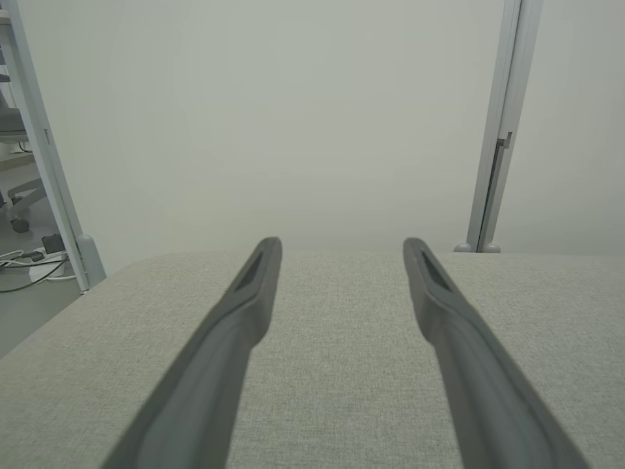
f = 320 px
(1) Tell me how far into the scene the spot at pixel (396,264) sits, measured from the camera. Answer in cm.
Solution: 42.1
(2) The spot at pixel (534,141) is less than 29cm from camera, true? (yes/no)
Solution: no
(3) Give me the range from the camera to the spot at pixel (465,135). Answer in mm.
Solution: 628
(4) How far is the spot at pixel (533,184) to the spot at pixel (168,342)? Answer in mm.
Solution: 741
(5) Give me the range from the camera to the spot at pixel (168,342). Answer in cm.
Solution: 31.7
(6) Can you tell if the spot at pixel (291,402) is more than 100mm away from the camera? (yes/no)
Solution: yes
